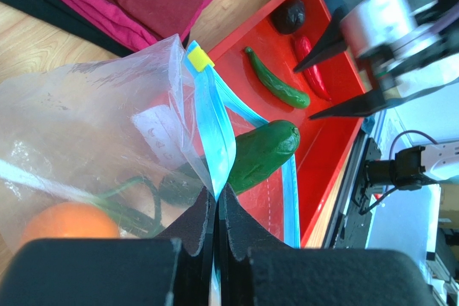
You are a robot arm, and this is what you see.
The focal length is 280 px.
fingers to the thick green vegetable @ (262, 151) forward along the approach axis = 4.3cm
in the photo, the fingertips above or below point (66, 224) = Above
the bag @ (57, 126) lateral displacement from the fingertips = Left by 16.1cm
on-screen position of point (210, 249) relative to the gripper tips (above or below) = Below
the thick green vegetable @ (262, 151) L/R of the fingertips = Right
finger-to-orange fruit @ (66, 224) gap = 15.4cm
